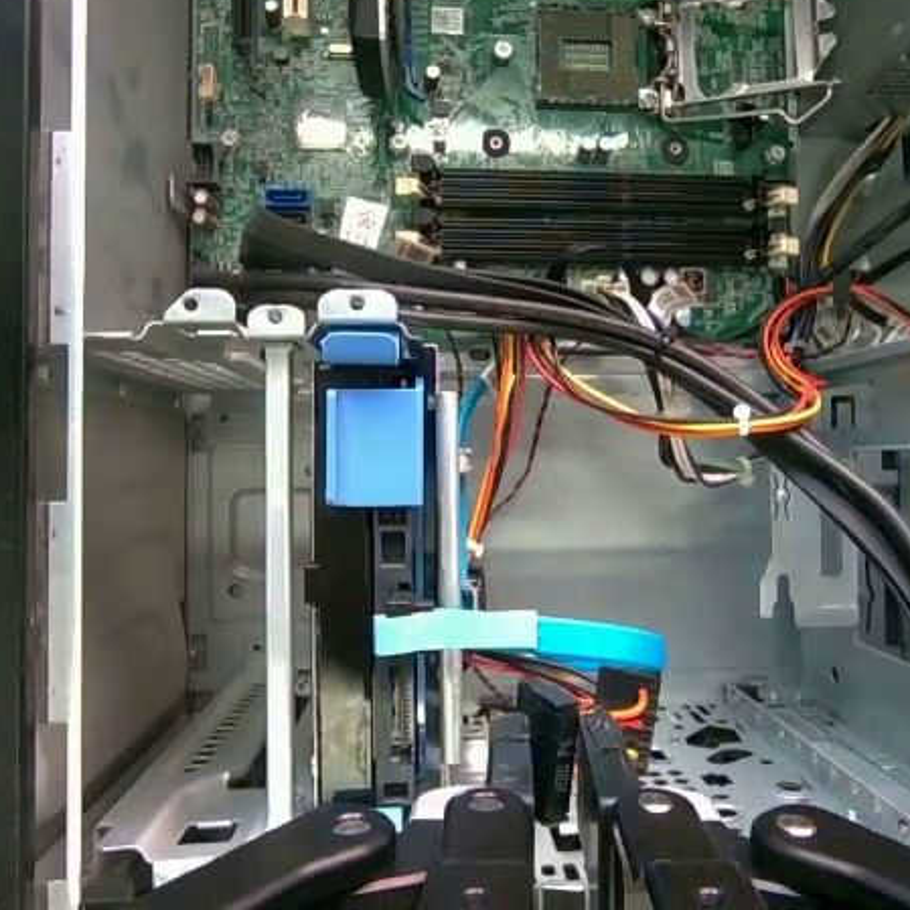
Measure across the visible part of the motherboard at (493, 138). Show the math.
Actual size ≈ 24.3 cm
Opposite edges: (193, 138), (787, 138)
Apparent size = 787 - 193 = 594 px
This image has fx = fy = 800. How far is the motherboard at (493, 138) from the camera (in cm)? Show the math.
Distance from the camera = focal length × actual size / apparent size = 800 × 24.3 / 594 = 32.7 cm
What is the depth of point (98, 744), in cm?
21.2
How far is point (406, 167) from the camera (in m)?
0.321
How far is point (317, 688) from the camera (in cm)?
17.8
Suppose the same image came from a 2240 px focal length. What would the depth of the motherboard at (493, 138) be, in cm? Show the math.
Distance from the camera = focal length × actual size / apparent size = 2240 × 24.3 / 594 = 91.6 cm
